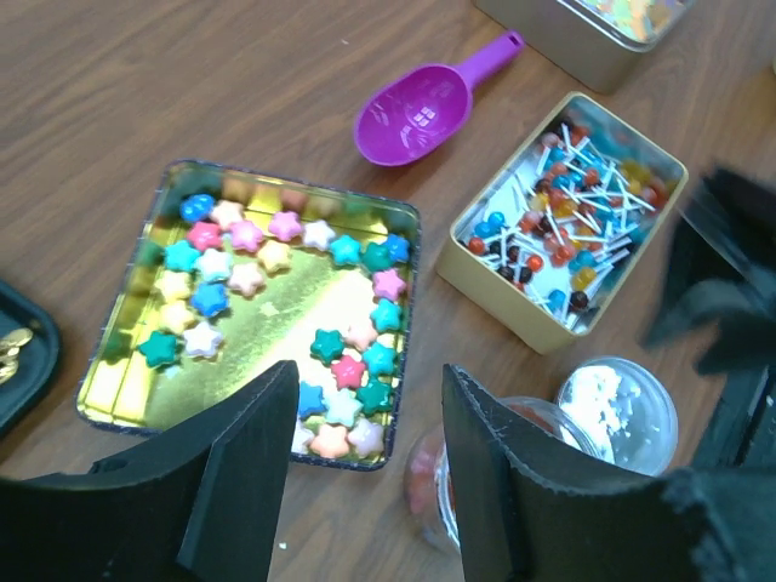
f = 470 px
Q: Forward gap along the approach axis between gripper tips and the scoop, in metres?
A: 0.295 meters or so.
Q: Test item: indicate whether the rectangular tin at (615, 138) is located left or right of the gripper.
A: Right for the rectangular tin at (615, 138).
Q: Which way, and how far, should the hand shift sideways to be centered on the scoop, in metres?
A: Around 0.028 meters to the right.
Q: How far in front of the end effector tip, along its axis, is the rectangular tin at (615, 138), in metres?
A: 0.283 meters forward.
